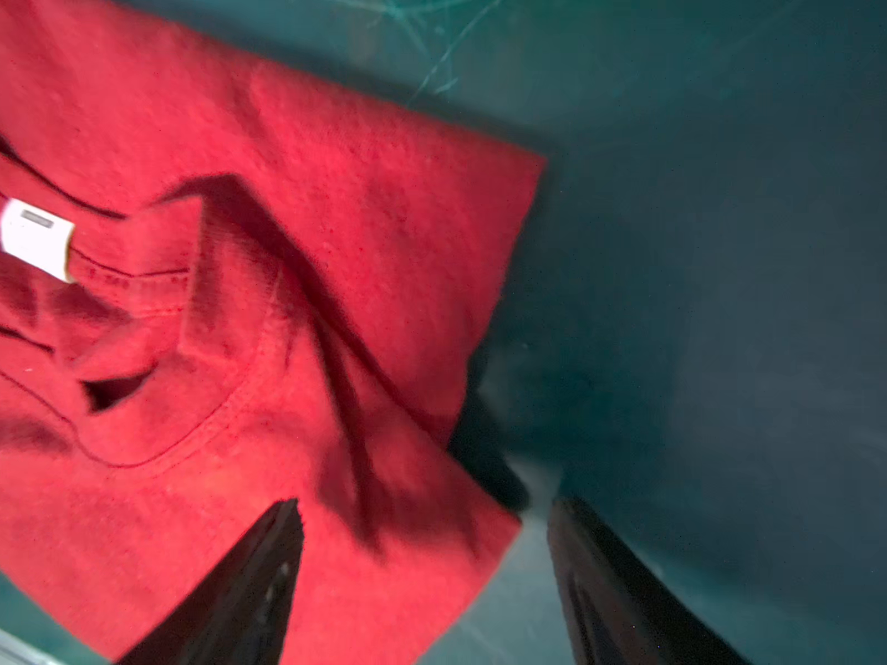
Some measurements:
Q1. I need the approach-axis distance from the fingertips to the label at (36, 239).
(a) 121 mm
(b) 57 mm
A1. (b) 57 mm

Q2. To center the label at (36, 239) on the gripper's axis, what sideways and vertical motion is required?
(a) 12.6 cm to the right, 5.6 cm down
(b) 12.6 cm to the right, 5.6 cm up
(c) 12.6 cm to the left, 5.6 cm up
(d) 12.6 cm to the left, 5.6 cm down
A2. (c) 12.6 cm to the left, 5.6 cm up

